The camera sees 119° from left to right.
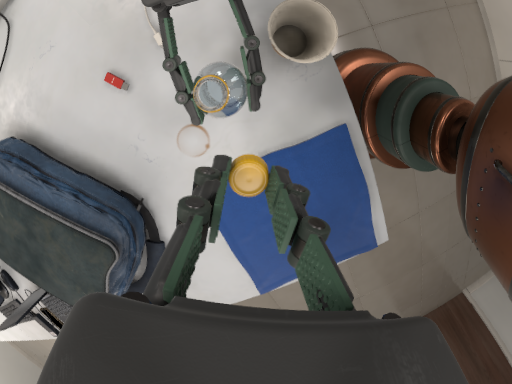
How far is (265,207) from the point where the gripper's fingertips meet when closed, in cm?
32.0

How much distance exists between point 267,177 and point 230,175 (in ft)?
0.090

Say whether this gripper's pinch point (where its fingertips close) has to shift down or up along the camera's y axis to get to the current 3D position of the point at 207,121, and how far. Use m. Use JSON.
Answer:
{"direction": "up", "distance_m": 0.120}

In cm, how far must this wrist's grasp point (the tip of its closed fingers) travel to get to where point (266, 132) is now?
27.7

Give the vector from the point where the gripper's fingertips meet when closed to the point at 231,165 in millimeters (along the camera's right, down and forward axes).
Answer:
(-14, -17, 15)

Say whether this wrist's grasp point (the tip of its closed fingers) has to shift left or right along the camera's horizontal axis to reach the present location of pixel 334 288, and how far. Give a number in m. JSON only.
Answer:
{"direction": "right", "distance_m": 0.033}

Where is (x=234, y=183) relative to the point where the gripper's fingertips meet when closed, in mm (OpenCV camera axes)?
(-12, -3, 13)

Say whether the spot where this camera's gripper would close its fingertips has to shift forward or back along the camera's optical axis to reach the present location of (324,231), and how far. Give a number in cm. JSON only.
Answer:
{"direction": "back", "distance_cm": 5.7}

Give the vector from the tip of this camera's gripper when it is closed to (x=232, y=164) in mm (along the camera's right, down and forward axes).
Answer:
(-13, -17, 14)

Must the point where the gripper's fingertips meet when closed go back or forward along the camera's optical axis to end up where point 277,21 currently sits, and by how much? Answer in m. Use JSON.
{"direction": "forward", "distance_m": 0.127}

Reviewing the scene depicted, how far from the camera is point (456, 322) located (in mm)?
1741

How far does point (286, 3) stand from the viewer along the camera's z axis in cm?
24.3

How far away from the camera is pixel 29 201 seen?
1.142ft

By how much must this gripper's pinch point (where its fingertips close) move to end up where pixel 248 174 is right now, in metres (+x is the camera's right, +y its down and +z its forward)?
(-0.001, -0.009, 0.011)

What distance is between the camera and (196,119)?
0.869 feet

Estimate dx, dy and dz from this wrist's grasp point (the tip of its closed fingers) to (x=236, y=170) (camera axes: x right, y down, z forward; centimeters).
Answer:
(-1.0, -1.2, 0.9)

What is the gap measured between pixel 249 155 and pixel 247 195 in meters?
0.031

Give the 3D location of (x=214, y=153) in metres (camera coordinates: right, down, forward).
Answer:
(-0.075, -0.070, 0.440)

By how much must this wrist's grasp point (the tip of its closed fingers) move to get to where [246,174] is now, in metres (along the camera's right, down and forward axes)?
(-0.002, -0.009, 0.011)
